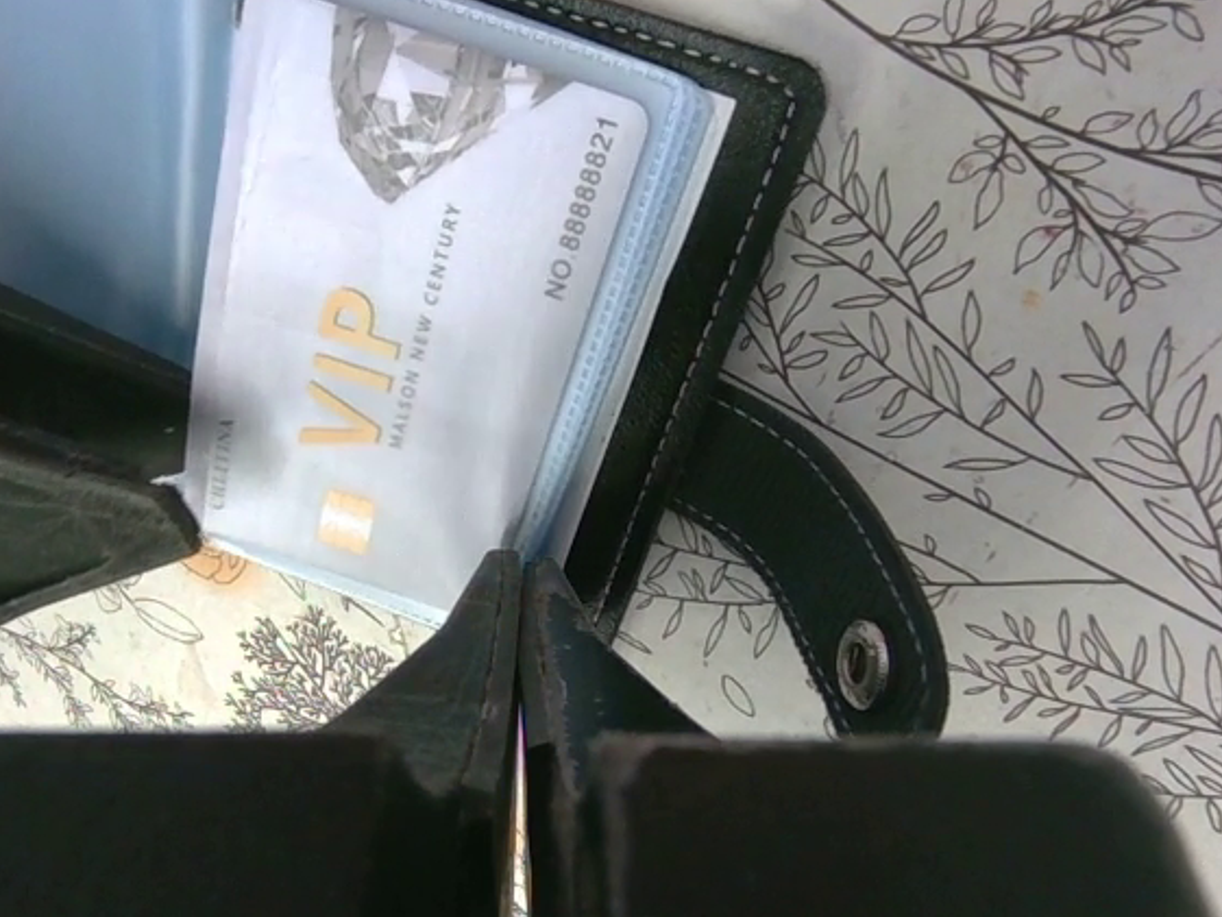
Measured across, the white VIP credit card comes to 2.2 inches.
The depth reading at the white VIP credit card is 5.0 inches.
